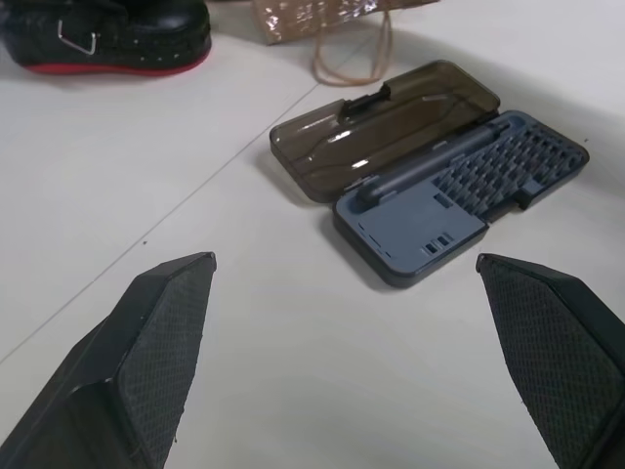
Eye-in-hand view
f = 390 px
> Tell me how far it is between the spot at pixel (419, 276) and the spot at pixel (294, 222). (Unit: inches) Number only.
3.7
> how far away is the spot at pixel (267, 178) from the camera in this shot
(Unit: inches) Number only.
12.1
> Looking at this photo, what's the depth of the spot at pixel (514, 212)? (Unit: inches) Number only.
10.9
> Depth of the spot at pixel (25, 16) from the viewer? (Unit: inches) Number only.
14.4
